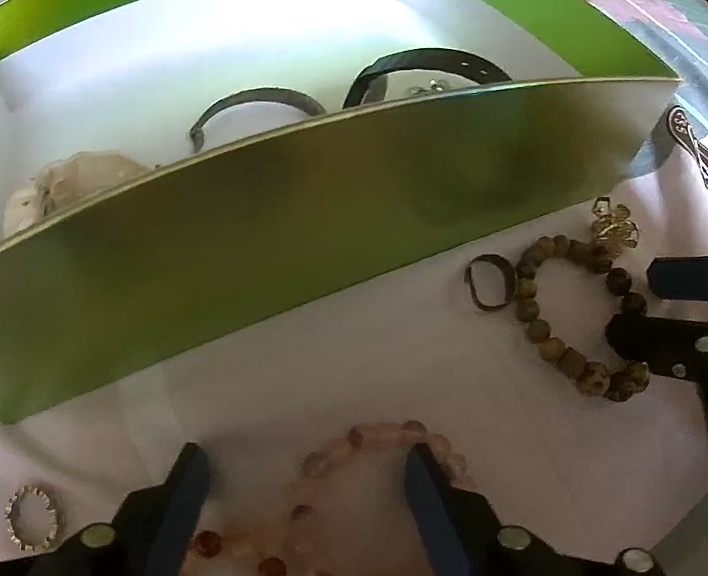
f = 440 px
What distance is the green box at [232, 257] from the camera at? 0.103 metres
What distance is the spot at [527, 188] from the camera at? 0.144 metres
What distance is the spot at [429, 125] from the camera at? 0.096 metres
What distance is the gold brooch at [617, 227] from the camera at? 0.160 metres
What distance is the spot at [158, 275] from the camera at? 0.094 metres
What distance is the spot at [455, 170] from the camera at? 0.116 metres
